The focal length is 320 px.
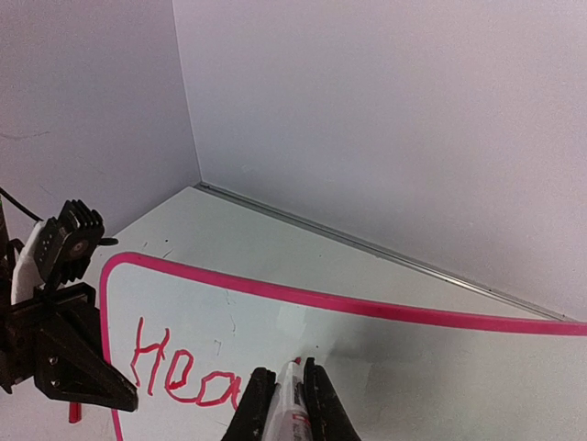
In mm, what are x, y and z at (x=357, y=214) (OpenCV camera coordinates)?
(128, -11, 566)

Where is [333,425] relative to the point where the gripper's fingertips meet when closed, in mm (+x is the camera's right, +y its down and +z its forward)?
(8, -4, -32)

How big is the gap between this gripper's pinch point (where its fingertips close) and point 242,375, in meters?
0.056

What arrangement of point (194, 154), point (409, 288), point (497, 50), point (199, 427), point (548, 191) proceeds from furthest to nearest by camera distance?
point (194, 154)
point (409, 288)
point (548, 191)
point (497, 50)
point (199, 427)

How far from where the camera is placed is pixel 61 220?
0.154m

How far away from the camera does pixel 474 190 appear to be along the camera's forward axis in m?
0.407

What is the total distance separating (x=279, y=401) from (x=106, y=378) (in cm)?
14.8

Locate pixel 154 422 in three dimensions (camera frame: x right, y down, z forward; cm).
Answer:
(-8.2, 12.5, 15.7)

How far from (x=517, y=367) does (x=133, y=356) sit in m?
0.200

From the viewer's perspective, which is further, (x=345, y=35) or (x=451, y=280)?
(x=451, y=280)

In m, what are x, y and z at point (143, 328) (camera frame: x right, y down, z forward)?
(-0.081, 0.060, 0.159)

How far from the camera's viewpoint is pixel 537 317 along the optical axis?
1.273 feet

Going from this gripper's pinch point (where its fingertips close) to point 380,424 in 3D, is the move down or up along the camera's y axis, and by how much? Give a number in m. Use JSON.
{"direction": "down", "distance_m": 0.042}

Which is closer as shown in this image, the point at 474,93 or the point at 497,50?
the point at 497,50

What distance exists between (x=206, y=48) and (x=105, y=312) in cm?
56.5

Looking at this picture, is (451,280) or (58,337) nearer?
(58,337)

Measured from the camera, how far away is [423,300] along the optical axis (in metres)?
0.438

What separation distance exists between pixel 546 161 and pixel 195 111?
684mm

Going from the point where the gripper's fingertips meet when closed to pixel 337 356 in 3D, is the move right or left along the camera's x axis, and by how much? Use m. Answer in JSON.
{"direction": "right", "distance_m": 0.020}

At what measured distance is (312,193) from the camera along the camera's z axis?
603mm

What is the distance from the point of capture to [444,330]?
0.381 feet

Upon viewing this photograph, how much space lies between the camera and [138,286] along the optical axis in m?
0.160

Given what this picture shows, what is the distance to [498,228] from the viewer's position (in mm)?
410

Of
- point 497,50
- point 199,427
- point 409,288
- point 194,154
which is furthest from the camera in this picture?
point 194,154

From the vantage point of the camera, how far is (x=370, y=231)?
0.567m

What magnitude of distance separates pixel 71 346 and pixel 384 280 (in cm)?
43.3

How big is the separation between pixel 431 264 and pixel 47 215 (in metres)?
0.713
